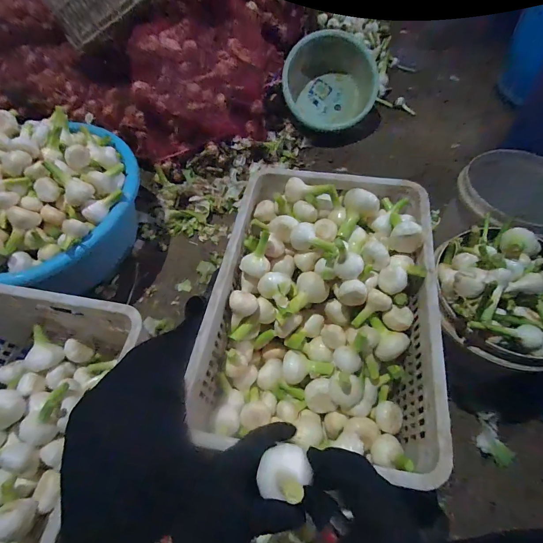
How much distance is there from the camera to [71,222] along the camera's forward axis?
0.663m

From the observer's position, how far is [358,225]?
2.064 ft

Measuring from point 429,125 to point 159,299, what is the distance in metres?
1.143

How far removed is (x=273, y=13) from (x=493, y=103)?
840 millimetres

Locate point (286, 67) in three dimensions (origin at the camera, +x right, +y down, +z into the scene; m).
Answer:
(0.052, -0.700, 1.101)

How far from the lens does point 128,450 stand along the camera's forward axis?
387 millimetres

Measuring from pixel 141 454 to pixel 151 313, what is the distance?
1.561 feet

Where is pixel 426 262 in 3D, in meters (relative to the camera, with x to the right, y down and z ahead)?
(0.266, -0.015, 0.548)

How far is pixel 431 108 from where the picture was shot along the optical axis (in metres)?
1.266

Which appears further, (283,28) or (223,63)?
(283,28)

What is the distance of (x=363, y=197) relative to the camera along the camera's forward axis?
0.595 m

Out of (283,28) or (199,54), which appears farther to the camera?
(283,28)

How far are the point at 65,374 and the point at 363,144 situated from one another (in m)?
1.147

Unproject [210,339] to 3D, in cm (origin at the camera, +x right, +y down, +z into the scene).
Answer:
(-9.6, 10.7, 50.3)

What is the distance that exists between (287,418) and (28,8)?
1.611m

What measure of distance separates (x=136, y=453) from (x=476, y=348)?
51.9 cm

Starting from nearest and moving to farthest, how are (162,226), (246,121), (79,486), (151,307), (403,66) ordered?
(79,486), (151,307), (162,226), (246,121), (403,66)

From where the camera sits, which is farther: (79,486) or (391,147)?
(391,147)

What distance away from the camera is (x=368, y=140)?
1190mm

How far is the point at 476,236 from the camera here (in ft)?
2.001

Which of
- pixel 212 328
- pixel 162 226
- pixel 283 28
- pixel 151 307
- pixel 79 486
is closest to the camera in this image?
pixel 79 486

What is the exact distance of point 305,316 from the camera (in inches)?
24.90

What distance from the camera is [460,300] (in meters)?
0.521
